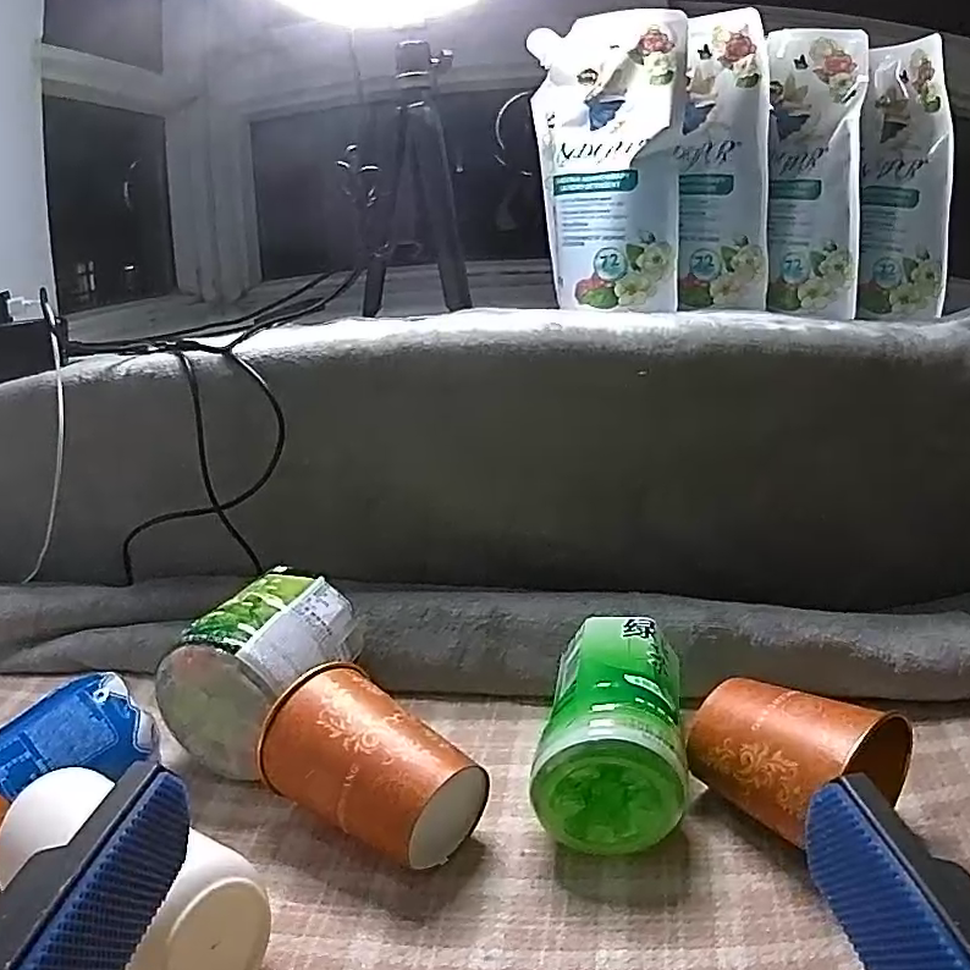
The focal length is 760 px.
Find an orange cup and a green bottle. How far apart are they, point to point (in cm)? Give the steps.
Orange cup: at (341, 747), depth: about 29.7 cm
Green bottle: at (606, 780), depth: about 28.5 cm
Gap in the image plane: about 10.7 cm
Depth gap = 29.7 - 28.5 = 1.2 cm
Straight-line distance = sqrt(gap in the image plane^2 + depth gap^2) = sqrt(10.7^2 + 1.2^2) = 10.8 cm
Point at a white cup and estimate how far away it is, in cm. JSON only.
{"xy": [198, 955], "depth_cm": 21.2}
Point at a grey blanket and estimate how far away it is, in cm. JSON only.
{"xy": [429, 641], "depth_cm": 41.6}
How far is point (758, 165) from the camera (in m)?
0.432
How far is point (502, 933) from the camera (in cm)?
26.9
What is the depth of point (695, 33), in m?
0.408
